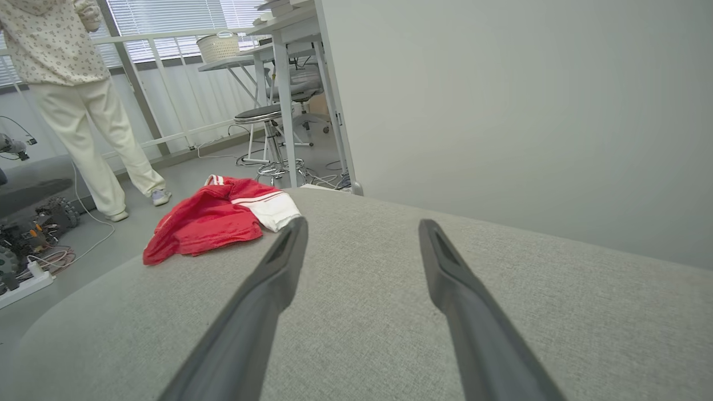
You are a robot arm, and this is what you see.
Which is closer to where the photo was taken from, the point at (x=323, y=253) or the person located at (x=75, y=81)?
The point at (x=323, y=253).
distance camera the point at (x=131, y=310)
Roughly 0.331 m.
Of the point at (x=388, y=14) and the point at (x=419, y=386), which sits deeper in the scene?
The point at (x=388, y=14).
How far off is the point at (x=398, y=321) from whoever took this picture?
Roughly 0.241 m.
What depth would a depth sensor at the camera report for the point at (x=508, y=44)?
Roughly 0.449 m.
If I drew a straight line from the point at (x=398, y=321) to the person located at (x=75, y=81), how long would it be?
Roughly 1.724 m.
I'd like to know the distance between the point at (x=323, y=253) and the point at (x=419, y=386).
Roughly 0.194 m.
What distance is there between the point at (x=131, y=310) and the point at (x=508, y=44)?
Roughly 0.662 m.
